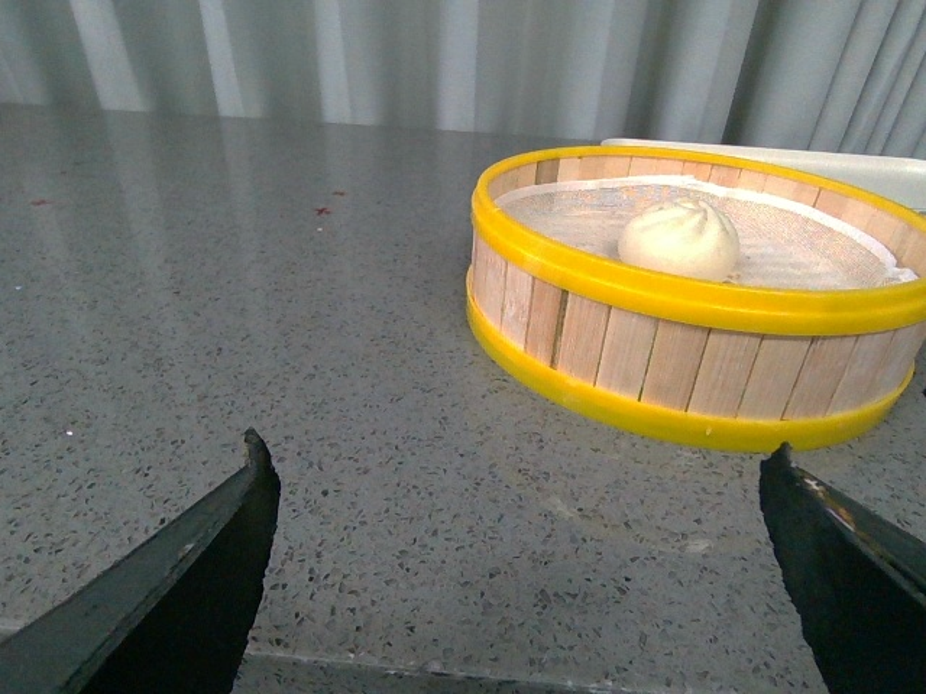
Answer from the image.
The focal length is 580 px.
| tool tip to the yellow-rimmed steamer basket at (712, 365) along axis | 101 millimetres |
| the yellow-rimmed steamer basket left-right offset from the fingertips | 82 millimetres to the right |
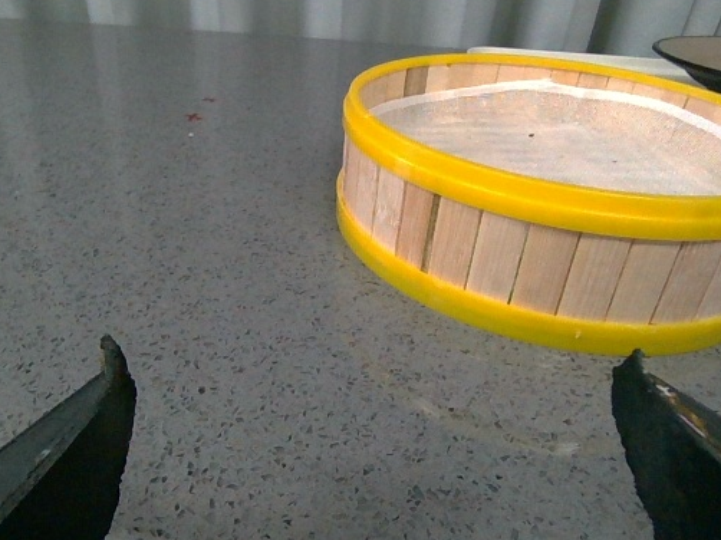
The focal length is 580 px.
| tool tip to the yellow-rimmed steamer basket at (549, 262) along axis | 106 millimetres |
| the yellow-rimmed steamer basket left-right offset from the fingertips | 77 millimetres to the right |
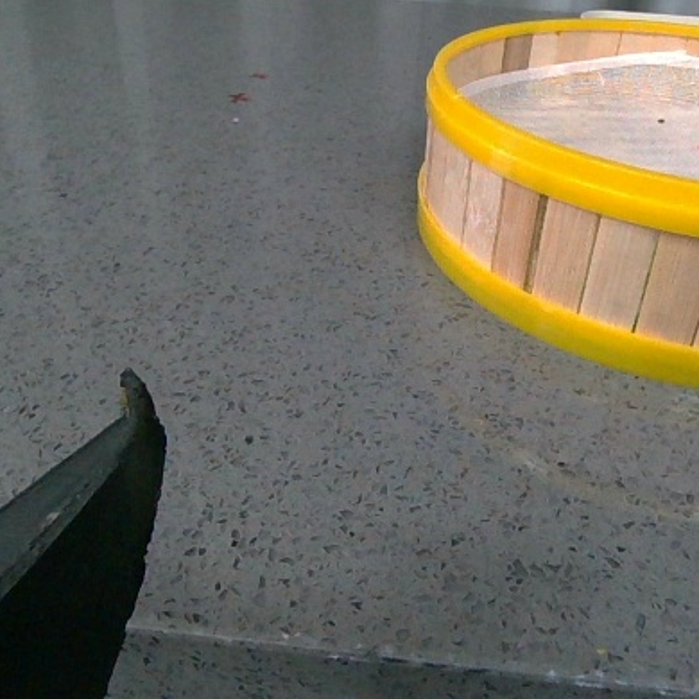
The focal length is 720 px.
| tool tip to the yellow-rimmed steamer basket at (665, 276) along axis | 107 millimetres |
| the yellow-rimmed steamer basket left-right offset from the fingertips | 73 millimetres to the right |
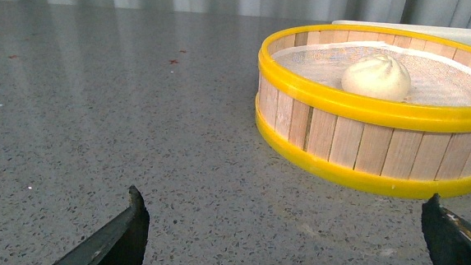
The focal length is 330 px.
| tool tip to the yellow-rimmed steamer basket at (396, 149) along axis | 101 millimetres |
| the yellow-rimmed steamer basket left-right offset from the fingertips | 83 millimetres to the right |
